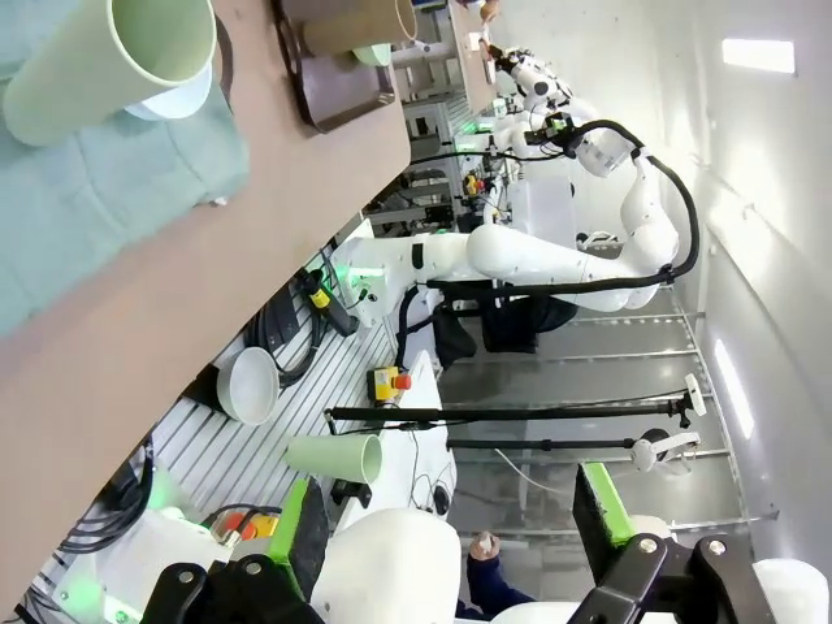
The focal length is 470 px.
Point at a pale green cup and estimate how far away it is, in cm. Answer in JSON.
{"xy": [351, 458], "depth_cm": 77.6}
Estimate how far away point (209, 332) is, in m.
0.462
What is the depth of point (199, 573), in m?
0.082
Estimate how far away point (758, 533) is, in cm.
243.7
